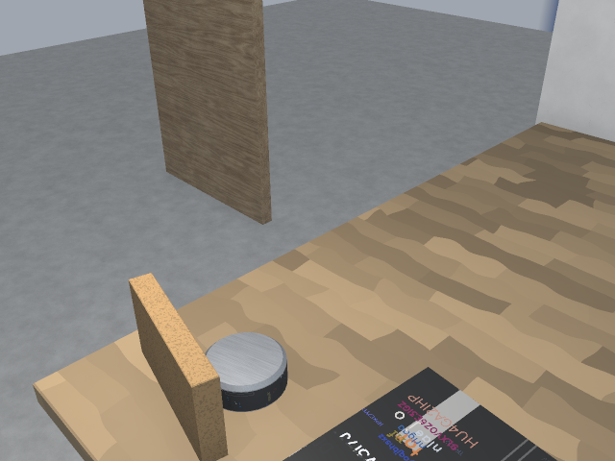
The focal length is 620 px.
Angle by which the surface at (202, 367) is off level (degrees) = 0
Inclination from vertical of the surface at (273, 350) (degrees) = 90
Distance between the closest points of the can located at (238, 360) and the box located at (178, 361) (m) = 0.010
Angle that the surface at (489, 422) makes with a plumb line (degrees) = 90
